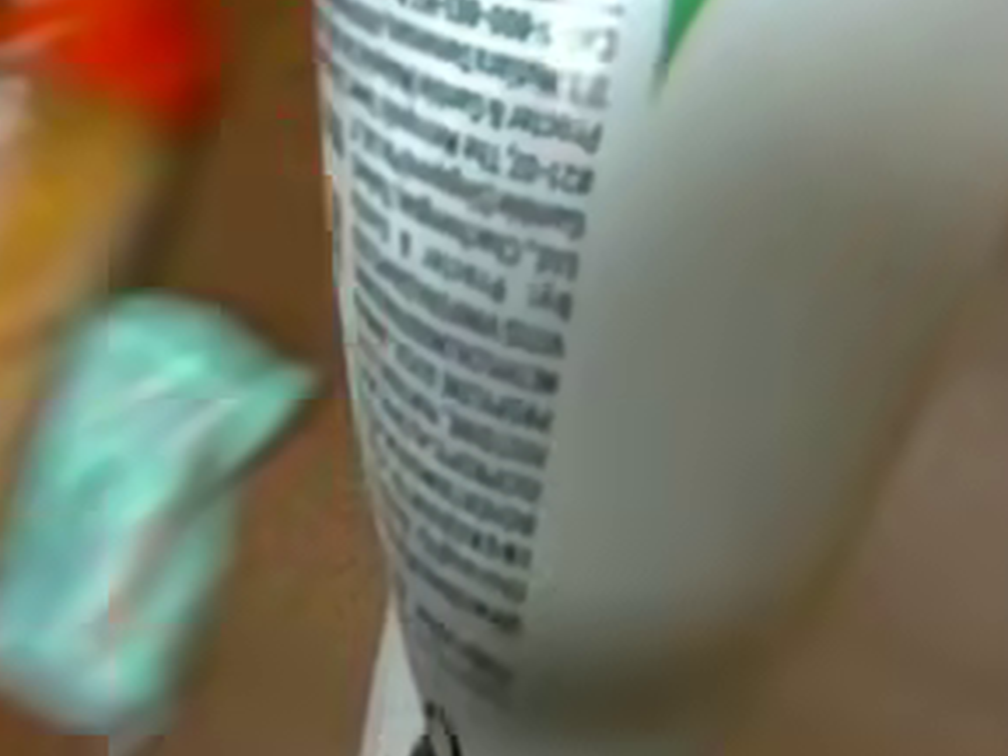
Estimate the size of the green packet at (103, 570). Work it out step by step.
Real span ≈ 14.4 cm
Opposite edges: (40, 715), (217, 311)
Span in pixels = √((217 - 40)² + (715 - 311)²) = 441 px
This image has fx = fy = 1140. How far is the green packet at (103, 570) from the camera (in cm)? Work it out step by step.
Depth = focal length · real span / span in pixels = 1140 · 14.4 / 441 = 37.2 cm
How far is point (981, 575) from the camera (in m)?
0.324
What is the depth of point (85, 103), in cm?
36.4
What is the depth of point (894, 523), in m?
0.332
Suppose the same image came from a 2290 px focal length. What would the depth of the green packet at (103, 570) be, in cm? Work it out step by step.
Depth = focal length · real span / span in pixels = 2290 · 14.4 / 441 = 74.8 cm
